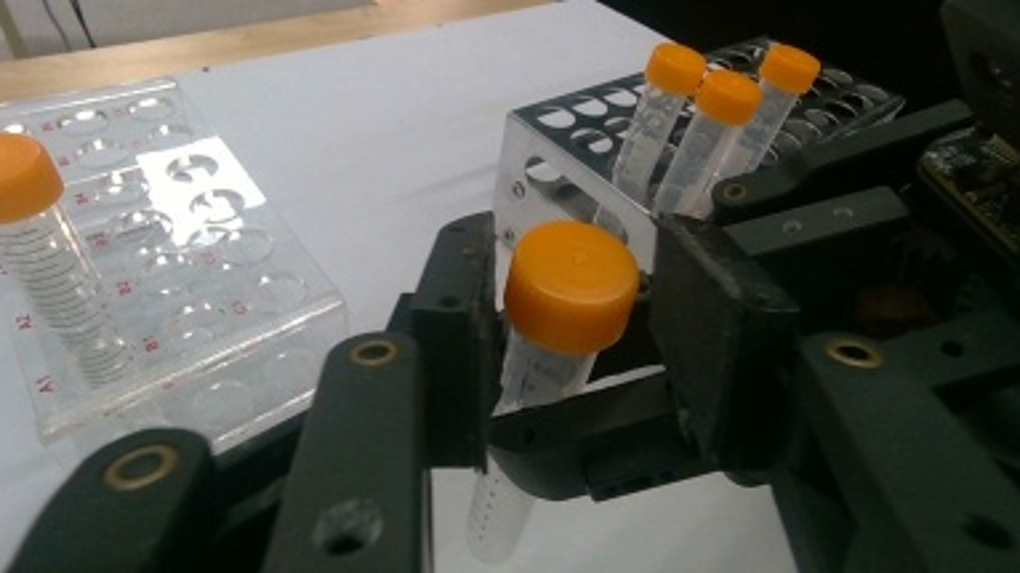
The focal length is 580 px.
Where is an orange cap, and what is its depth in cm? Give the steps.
Location: (573, 273)
Opposite edges: (512, 268), (628, 307)
Apparent size = sqrt((628 - 512)**2 + (307 - 268)**2) = 122 px
Real size ~ 2.0 cm
Distance from the camera = focal length * real size / apparent size = 580 * 2.0 / 122 = 9.5 cm
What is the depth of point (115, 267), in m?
0.172
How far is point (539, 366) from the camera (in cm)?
10.1
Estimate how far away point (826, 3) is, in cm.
95.6
